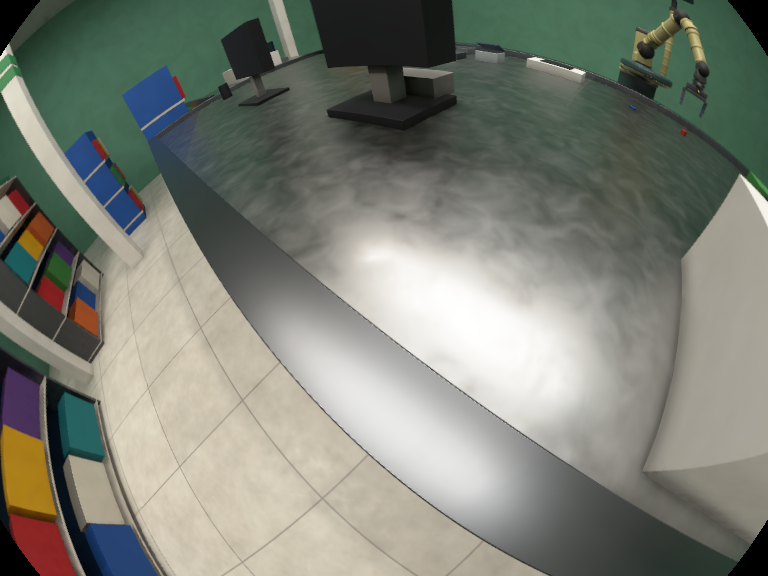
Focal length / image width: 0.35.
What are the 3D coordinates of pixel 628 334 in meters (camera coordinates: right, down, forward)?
(0.269, 0.051, 0.208)

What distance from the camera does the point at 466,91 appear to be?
2.063ft

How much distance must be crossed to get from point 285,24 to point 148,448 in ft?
16.038

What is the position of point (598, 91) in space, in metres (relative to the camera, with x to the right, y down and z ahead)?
(0.950, -0.870, 0.694)

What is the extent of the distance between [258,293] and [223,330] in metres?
1.371

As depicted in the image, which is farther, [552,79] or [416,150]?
[552,79]

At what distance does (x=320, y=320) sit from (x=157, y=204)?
400.9cm

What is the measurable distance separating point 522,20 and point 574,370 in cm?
591.7

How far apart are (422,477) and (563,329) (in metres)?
0.195

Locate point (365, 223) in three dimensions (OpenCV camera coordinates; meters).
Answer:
(-0.024, -0.085, 0.349)

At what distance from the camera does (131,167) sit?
9.545 feet

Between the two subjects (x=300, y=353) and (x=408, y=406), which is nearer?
(x=408, y=406)

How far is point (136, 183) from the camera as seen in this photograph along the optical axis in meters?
3.138

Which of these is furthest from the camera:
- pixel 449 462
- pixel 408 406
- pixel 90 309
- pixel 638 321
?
pixel 90 309

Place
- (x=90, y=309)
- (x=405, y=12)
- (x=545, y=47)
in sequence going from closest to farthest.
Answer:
(x=405, y=12), (x=90, y=309), (x=545, y=47)

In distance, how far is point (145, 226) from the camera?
2365mm

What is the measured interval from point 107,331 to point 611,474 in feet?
10.176

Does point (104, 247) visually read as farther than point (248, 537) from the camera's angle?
Yes

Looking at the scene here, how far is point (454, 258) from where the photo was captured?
29.7cm

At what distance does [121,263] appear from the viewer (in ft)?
6.777

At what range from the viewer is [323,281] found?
1.003 ft

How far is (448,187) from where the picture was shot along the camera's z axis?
369 millimetres

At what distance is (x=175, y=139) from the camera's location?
1.052 metres
